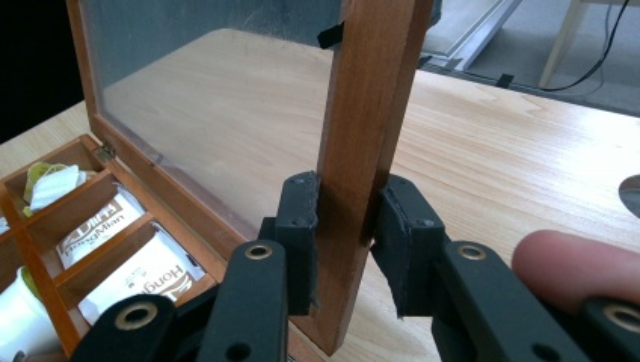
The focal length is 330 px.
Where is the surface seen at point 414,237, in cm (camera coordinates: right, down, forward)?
(2.1, 1.3, 7.4)

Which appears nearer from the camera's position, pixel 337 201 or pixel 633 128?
pixel 337 201

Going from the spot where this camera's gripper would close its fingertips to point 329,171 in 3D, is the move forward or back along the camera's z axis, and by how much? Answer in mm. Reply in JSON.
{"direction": "back", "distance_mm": 17}

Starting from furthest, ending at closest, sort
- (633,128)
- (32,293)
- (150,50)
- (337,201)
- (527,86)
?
(527,86)
(633,128)
(150,50)
(32,293)
(337,201)

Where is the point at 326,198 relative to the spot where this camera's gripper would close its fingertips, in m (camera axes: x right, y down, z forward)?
(-0.007, -0.001, -0.014)

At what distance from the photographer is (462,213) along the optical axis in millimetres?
218

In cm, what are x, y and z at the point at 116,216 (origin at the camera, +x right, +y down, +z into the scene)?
(-12.9, 2.3, 20.9)

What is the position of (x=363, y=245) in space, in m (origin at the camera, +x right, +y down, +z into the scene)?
(0.013, 0.019, 0.096)

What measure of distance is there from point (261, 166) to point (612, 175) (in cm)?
23.8

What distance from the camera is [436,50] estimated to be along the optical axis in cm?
166.5

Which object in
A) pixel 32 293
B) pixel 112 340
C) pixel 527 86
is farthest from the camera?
pixel 527 86

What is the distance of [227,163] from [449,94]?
236 millimetres

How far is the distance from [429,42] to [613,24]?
0.803 m

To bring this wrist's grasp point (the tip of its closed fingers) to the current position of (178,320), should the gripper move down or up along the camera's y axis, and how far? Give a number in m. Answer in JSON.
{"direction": "down", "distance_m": 0.020}

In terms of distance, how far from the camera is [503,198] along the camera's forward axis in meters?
0.221

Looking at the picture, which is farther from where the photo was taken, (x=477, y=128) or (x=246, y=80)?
(x=477, y=128)

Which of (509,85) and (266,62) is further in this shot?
(509,85)

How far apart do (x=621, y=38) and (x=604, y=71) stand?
1.010 ft

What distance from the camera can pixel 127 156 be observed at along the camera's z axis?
0.223 m

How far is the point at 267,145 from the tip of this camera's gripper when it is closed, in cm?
3.9

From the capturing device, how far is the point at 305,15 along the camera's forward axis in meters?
0.092

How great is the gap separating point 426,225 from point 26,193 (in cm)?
27.7

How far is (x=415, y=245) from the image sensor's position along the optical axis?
0.245 feet

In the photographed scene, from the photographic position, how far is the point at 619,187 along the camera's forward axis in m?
0.215

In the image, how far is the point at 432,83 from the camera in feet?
1.068

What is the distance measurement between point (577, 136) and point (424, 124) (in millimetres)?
113

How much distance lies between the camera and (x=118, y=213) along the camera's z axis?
211 millimetres
